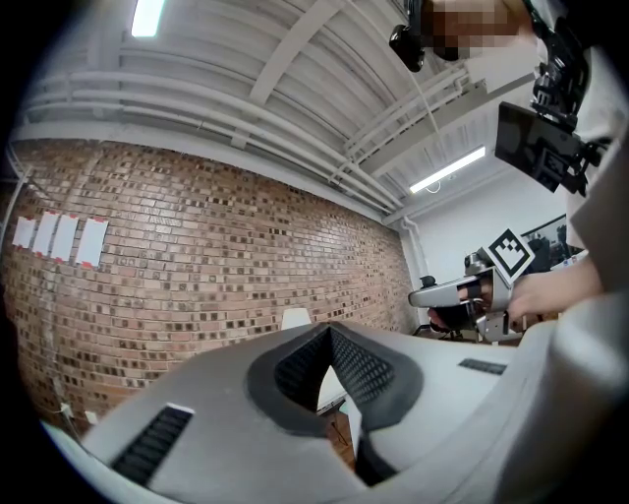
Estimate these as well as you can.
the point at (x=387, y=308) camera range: 1.87 m
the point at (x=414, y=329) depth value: 2.22 m
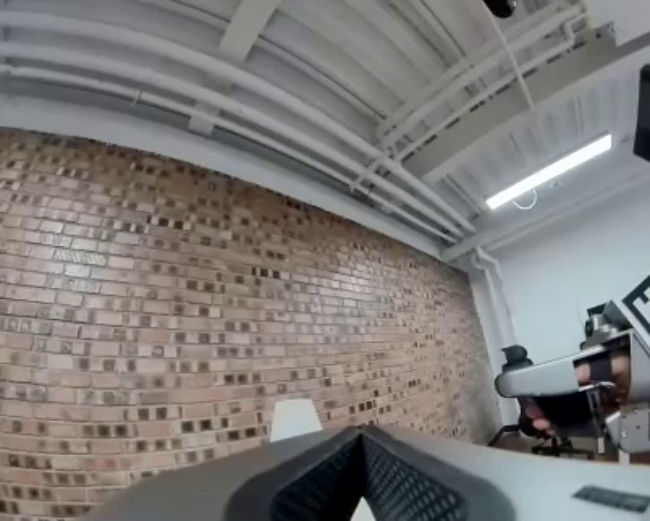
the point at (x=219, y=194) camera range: 1.30 m
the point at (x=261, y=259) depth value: 1.28 m
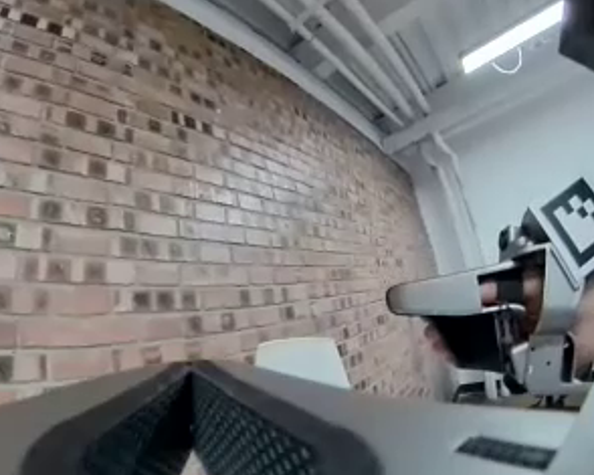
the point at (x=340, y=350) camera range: 1.18 m
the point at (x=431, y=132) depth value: 2.45 m
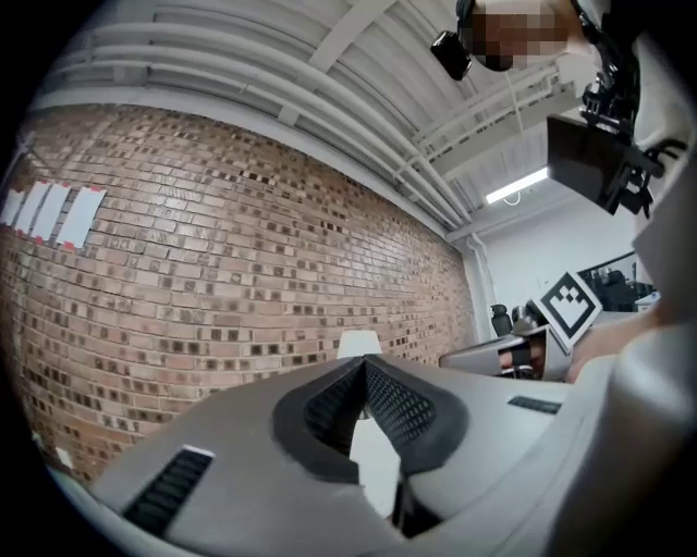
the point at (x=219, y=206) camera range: 0.61 m
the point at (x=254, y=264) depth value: 0.68 m
